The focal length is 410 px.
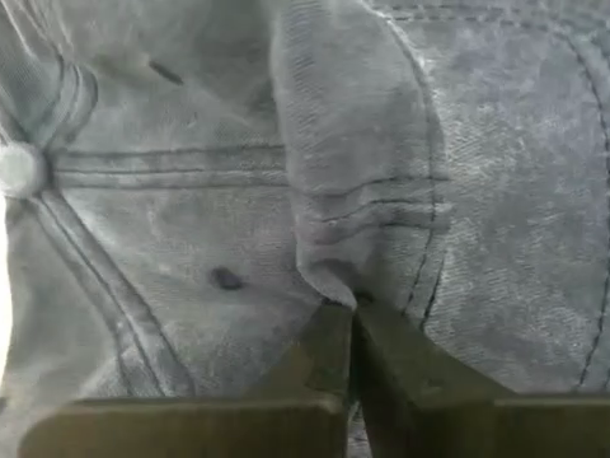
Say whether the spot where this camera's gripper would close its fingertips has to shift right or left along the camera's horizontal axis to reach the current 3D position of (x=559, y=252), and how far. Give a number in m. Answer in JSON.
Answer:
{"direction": "right", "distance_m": 0.053}

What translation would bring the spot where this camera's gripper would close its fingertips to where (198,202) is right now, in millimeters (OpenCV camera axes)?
(-38, -27, 1)

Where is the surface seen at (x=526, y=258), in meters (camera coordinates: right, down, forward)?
(0.055, 0.007, 0.101)

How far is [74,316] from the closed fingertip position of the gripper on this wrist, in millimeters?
74

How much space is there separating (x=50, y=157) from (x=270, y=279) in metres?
0.072

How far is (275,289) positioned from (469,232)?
0.166ft

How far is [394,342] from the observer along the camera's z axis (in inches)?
2.95

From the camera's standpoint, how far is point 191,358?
104mm

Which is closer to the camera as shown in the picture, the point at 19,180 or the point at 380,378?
the point at 380,378

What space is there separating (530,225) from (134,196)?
4.08 inches

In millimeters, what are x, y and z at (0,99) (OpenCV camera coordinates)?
(-88, -37, 118)

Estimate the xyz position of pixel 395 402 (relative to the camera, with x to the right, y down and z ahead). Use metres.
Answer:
(0.014, 0.027, 0.064)

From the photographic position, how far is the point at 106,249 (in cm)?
11.3

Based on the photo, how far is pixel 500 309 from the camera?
0.100 metres

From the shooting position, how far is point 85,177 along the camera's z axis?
0.377 ft

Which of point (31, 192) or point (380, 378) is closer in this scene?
point (380, 378)

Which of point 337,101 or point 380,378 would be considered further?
point 337,101

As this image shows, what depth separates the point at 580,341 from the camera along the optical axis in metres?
0.101

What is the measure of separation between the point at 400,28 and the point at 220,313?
3.40 inches

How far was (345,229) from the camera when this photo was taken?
101mm

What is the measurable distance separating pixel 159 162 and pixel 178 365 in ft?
0.177

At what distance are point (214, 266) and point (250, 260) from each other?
0.010m

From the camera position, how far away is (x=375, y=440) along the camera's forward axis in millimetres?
78

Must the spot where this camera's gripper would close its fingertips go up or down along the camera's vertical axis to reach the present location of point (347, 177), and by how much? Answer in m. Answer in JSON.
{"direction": "up", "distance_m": 0.033}

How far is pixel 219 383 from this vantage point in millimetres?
102
